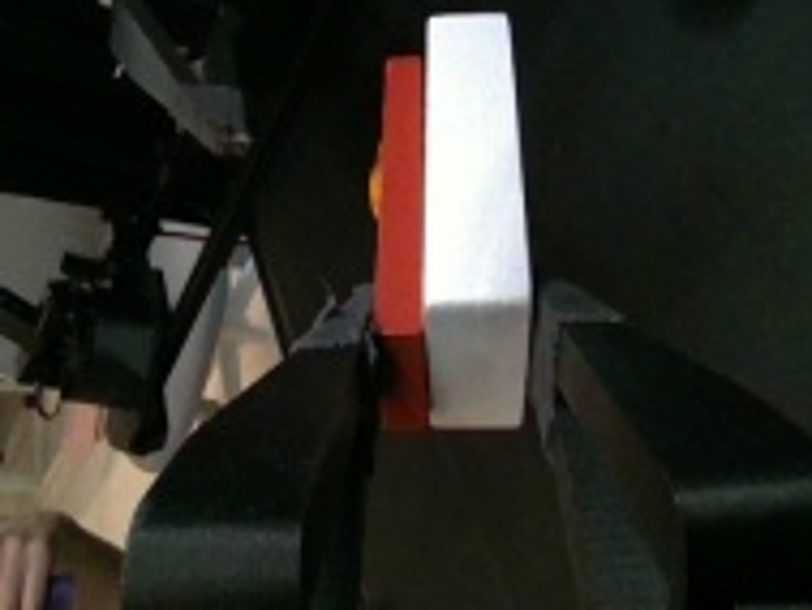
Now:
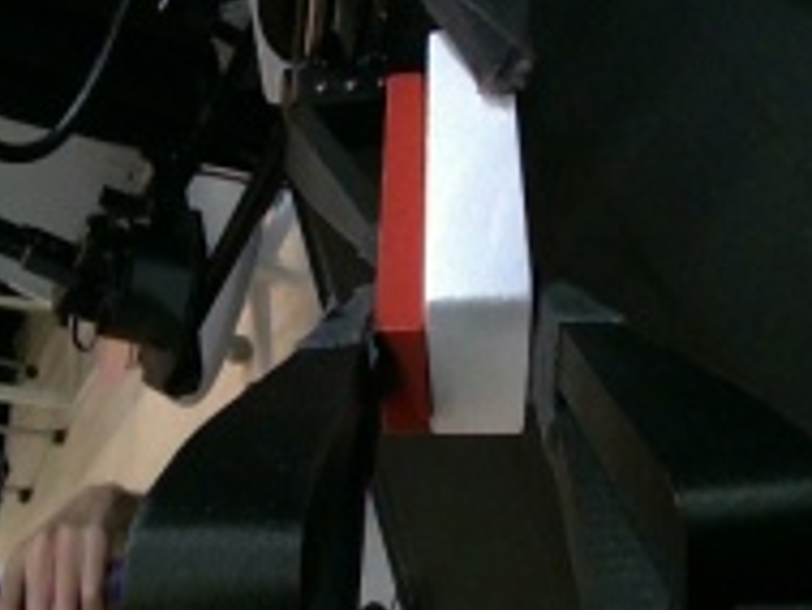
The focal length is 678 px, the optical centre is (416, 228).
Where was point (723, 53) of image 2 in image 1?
[630, 77]
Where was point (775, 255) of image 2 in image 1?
[680, 255]
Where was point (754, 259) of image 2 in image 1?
[663, 261]
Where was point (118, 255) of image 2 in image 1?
[80, 315]
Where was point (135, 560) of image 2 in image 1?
on the gripper
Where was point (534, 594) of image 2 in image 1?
[487, 600]
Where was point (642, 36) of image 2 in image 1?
[560, 68]
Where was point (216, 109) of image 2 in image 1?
[175, 169]
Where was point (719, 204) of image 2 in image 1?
[632, 213]
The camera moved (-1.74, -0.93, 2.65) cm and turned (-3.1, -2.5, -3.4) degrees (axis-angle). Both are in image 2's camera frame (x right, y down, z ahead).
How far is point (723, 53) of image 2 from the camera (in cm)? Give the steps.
Match in image 1: (630, 77)
Lens distortion: small, but non-square pixels can throw off triangulation
Depth ≈ 35.1 cm
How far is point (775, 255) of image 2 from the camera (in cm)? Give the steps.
Match in image 1: (680, 255)
Lens distortion: small
Corrected for the turn = (680, 255) rotated by (3.1, 2.5, 3.4) degrees = (713, 235)
Shift in x = 713 − 775 = -62 px
Pixels from centre = 713 − 416 = 297 px
Depth = (focal length × move right − pixels from centre × move ahead) ÷ shift = (678 × (-1.74) − 297 × 2.65) ÷ (-62) = (-1179.72 − 787.05) ÷ (-62) = -1966.77 ÷ (-62) = 31.7 cm
